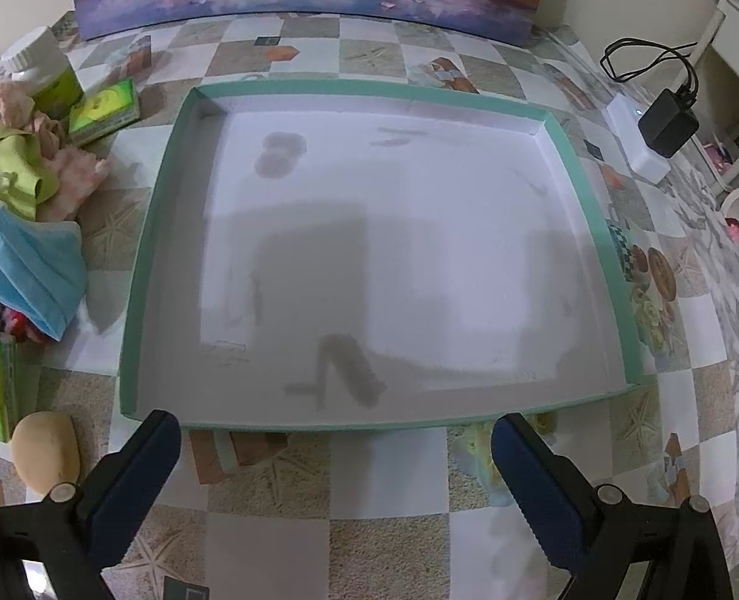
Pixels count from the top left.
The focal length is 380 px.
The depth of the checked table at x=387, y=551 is 0.154 m.
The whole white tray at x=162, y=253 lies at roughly 0.189 m from the camera.
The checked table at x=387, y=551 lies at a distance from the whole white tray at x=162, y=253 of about 0.201 m.
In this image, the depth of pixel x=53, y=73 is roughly 0.180 m.
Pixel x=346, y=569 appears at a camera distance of 0.146 m.
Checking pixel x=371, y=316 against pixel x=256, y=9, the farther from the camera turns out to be pixel x=256, y=9.
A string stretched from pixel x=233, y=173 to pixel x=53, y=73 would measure 0.202 m.
